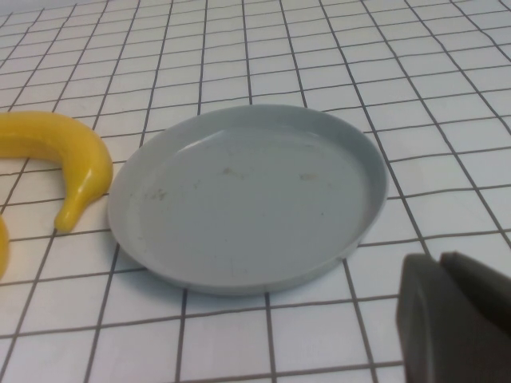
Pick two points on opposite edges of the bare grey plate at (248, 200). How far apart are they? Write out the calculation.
Real size ~ 18.4 cm
Edges: (108, 199), (386, 199)
Size in pixels = 386 - 108 = 278 px
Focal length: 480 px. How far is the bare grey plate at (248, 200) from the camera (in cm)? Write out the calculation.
Depth = focal length * real size / size in pixels = 480 * 18.4 / 278 = 31.8 cm
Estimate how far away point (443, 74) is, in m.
0.439
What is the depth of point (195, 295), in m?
0.286
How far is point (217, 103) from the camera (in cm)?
44.7
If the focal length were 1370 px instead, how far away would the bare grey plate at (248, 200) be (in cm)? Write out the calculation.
Depth = focal length * real size / size in pixels = 1370 * 18.4 / 278 = 90.7 cm
